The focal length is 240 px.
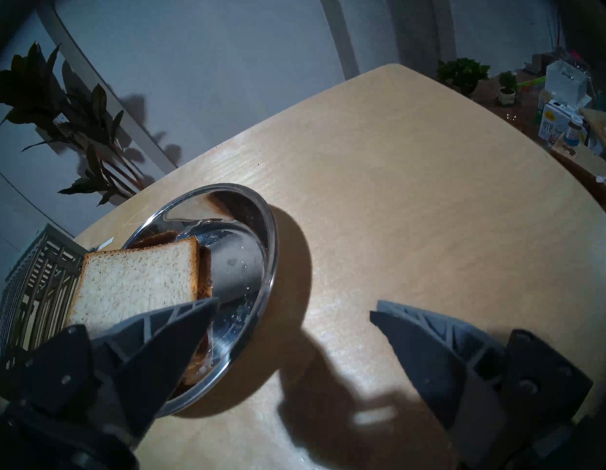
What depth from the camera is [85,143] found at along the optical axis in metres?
1.11

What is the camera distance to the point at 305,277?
177 mm

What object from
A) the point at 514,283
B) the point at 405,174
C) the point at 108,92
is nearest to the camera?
the point at 514,283

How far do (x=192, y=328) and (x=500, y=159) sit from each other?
0.24 meters

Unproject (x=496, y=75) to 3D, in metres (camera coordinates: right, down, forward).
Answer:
(1.411, -1.159, 1.388)

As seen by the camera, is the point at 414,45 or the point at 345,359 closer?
the point at 345,359

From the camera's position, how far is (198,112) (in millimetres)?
1442

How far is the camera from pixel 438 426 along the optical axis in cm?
9.9

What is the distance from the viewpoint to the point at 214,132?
1.56 metres

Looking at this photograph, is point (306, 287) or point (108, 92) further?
point (108, 92)

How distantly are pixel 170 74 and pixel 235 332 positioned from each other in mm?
1654

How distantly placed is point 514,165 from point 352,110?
0.617 feet

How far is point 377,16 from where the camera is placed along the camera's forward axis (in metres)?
1.23

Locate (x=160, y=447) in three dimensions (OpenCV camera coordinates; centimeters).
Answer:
(-10.2, 15.3, 13.3)

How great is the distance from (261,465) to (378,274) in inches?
5.41

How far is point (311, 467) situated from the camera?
10.6cm

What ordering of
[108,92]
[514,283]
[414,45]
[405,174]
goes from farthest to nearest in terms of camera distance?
1. [414,45]
2. [108,92]
3. [405,174]
4. [514,283]

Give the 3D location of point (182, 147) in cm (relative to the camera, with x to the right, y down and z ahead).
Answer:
(-84.6, -61.5, 158.2)

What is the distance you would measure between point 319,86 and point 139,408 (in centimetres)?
158.9

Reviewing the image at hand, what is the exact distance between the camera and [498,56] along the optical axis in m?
1.29

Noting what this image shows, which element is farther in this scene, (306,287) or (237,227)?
(237,227)

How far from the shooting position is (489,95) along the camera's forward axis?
1270 millimetres

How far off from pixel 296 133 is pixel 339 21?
148.4cm
